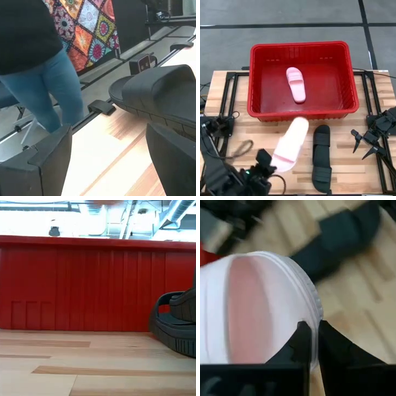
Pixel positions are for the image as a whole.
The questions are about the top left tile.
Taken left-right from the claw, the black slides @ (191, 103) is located 121 millimetres to the right.
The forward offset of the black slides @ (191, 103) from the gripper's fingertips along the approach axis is 122 millimetres.
